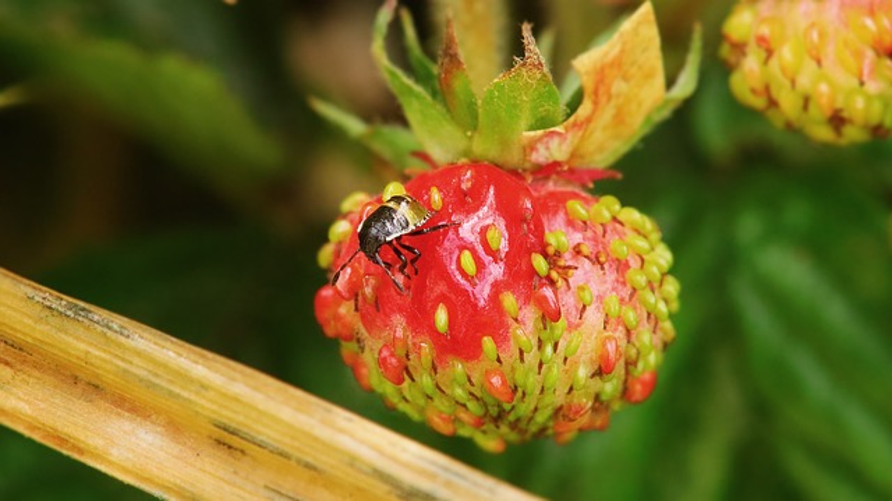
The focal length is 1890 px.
1. Let me know the depth of the black and white beetle at (393,235). Answer in millimeters.
The camera is separated from the black and white beetle at (393,235) by 67 mm.
2. Quick sanity check: the green sepal at (516,108) more than 50 mm out from the camera? Reply YES or NO.
YES
3. Along the viewing direction, how far away is the unripe strawberry at (503,306)? Answer in millimeters.
The estimated depth of the unripe strawberry at (503,306) from the camera is 68 mm.
4. Which is farther out, the surface at (850,413) or the surface at (363,264)?
Depth comparison of the surface at (850,413) and the surface at (363,264): the farther is the surface at (850,413).
5. Could you estimate how far the surface at (751,67) is from the camera? Answer in millimeters.
Measured from the camera, the surface at (751,67) is 78 mm away.
6. I need to know if the surface at (46,395) is closer than 150 mm to the camera. Reply YES or NO.
YES
7. If I drew a straight line from the green sepal at (516,108) to the black and white beetle at (393,235), how long would it be? Answer in millimeters.
Straight-line distance, the green sepal at (516,108) to the black and white beetle at (393,235): 8 mm.
